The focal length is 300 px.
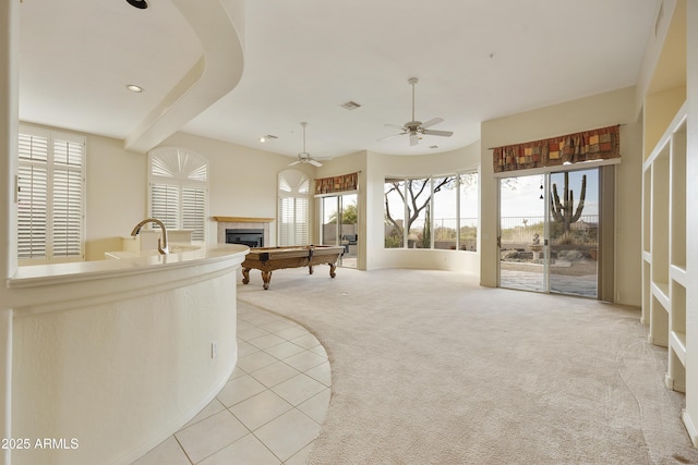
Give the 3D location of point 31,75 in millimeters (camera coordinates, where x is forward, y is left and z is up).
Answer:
(3740, 3989, 1971)

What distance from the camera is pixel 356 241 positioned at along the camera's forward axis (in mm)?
8828

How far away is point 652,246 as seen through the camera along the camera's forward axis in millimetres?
2896

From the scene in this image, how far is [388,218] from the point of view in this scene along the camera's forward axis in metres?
8.84

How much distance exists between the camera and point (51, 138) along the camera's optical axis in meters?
5.41

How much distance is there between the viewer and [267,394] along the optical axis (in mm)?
2104

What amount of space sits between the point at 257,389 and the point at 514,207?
17.3 feet

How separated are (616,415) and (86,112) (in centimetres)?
731

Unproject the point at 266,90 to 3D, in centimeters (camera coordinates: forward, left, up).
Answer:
(459, 127, 219)

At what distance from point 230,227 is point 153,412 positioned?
6.42m

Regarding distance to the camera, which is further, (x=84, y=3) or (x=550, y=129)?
(x=550, y=129)

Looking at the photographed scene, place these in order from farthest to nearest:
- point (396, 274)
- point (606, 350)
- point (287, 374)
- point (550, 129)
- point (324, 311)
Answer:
point (396, 274) → point (550, 129) → point (324, 311) → point (606, 350) → point (287, 374)

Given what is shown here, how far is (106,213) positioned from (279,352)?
5.38 m

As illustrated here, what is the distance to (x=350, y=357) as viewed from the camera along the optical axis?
267 cm

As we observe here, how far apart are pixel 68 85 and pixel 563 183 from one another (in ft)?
24.8

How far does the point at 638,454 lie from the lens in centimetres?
155

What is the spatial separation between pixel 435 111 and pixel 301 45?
283 centimetres

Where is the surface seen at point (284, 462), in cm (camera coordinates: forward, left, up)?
(148, 32, -115)

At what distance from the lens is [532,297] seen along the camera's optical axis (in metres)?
4.88

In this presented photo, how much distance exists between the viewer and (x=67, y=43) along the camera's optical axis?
3.15 meters

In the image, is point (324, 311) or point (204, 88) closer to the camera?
point (204, 88)

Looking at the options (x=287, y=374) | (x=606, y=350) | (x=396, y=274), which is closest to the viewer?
(x=287, y=374)
